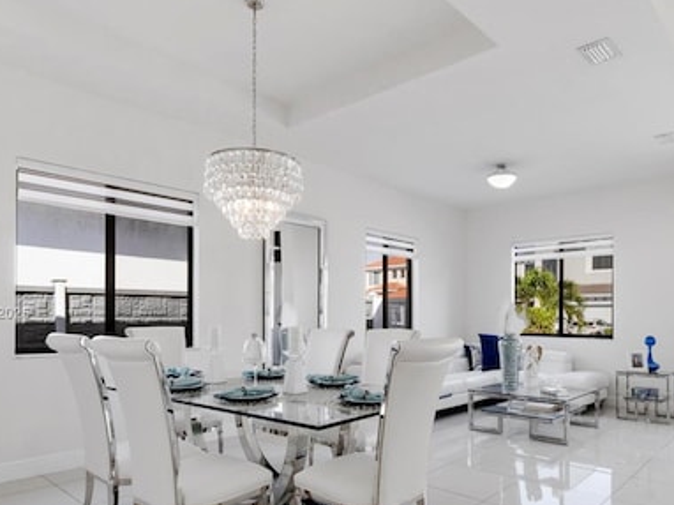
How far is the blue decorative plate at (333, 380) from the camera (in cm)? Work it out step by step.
Edge pixels: (308, 381), (359, 380)
True size ~ 31.9 cm
Size in pixels = sqrt((359 - 308)**2 + (381 - 380)**2) = 51 px
Focal length ~ 510 px
Distance = focal length * true size / size in pixels = 510 * 31.9 / 51 = 319.0 cm
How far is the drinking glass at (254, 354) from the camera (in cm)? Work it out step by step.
Edge pixels: (253, 332), (253, 381)
True size ~ 29.1 cm
Size in pixels = 381 - 332 = 49 px
Distance = focal length * true size / size in pixels = 510 * 29.1 / 49 = 302.9 cm
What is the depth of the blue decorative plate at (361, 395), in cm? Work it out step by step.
Edge pixels: (339, 394), (382, 397)
True size ~ 21.9 cm
Size in pixels = sqrt((382 - 339)**2 + (397 - 394)**2) = 43 px
Distance = focal length * true size / size in pixels = 510 * 21.9 / 43 = 259.7 cm
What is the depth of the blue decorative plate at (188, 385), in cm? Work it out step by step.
Edge pixels: (168, 385), (205, 383)
True size ~ 21.0 cm
Size in pixels = sqrt((205 - 168)**2 + (385 - 383)**2) = 37 px
Distance = focal length * true size / size in pixels = 510 * 21.0 / 37 = 289.5 cm
